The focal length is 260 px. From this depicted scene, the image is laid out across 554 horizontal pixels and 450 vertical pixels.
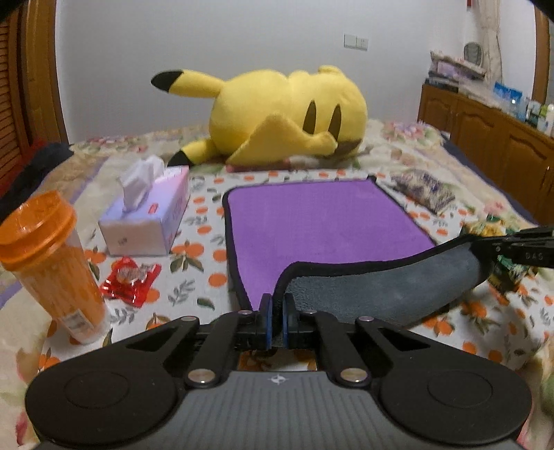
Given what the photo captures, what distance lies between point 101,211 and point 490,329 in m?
0.64

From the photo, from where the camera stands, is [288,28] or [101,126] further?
[101,126]

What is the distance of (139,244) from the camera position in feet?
0.93

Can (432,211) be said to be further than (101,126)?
No

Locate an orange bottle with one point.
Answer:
(52,263)

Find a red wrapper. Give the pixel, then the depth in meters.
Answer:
(131, 281), 0.247 meters

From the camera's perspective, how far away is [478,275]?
22.1 cm

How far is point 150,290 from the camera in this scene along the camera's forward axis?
254mm

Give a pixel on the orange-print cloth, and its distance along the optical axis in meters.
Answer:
[204,263], 0.292 meters

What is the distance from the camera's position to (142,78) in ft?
4.09

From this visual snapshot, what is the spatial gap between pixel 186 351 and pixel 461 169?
91.8 cm

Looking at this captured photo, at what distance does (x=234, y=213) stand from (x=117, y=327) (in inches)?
8.95

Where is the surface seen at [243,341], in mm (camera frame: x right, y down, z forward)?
(-13, 45, 93)

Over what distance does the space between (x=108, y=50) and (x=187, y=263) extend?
1677mm

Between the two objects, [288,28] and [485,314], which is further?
[288,28]

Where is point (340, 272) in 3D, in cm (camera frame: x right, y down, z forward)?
(4.6, 3.4, 18.1)

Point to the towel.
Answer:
(322, 222)

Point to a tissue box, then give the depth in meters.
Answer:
(149, 218), 0.272 meters

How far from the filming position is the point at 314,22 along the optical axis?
122.2 cm

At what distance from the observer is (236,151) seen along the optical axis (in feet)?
1.74

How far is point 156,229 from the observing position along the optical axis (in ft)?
0.91

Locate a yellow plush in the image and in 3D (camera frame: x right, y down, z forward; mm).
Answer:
[277, 114], at (1, -205, 450)

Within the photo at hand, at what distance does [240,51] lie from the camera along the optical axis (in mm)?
1286
